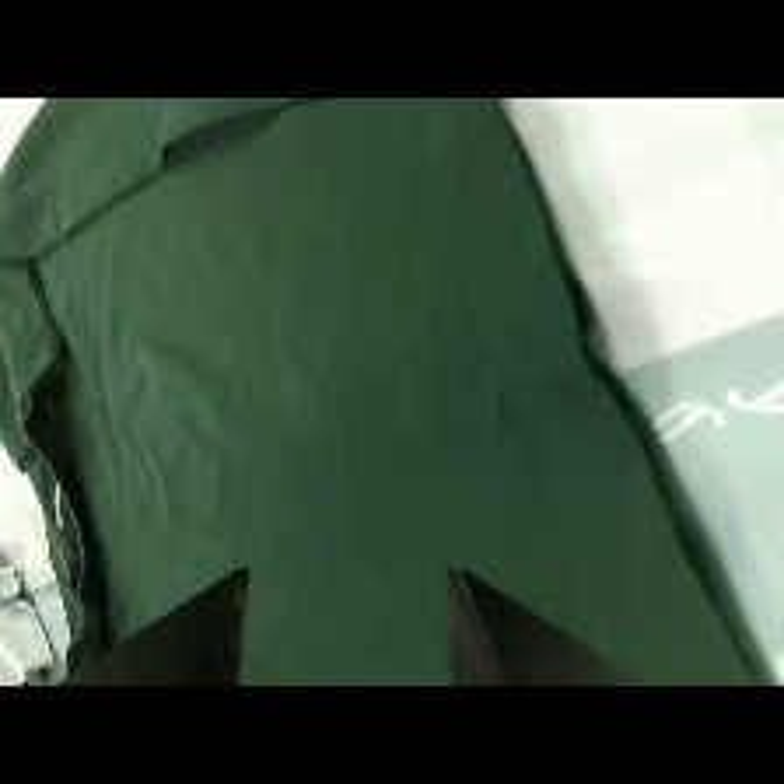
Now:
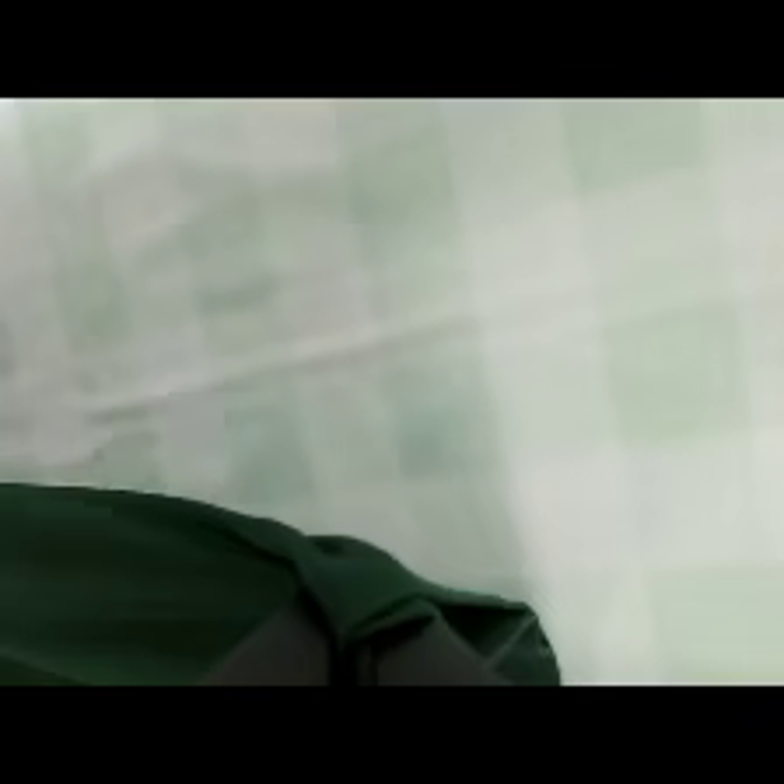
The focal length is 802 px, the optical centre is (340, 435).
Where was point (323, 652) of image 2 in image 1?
on the gripper
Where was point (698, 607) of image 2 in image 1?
out of view
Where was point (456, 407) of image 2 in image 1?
out of view
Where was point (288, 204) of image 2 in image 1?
out of view
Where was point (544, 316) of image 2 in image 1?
out of view
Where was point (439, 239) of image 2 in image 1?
out of view
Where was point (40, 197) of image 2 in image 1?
out of view
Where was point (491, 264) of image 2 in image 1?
out of view
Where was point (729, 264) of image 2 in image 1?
out of view
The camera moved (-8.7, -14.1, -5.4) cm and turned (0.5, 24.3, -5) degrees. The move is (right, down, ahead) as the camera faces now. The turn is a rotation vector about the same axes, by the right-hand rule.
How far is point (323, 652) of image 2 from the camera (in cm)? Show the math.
In image 1: it moves with the camera, so can't triangulate
Depth ≈ 14.8 cm
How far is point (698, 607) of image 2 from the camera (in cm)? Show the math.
In image 1: out of view, so can't triangulate
Depth ≈ 27.1 cm
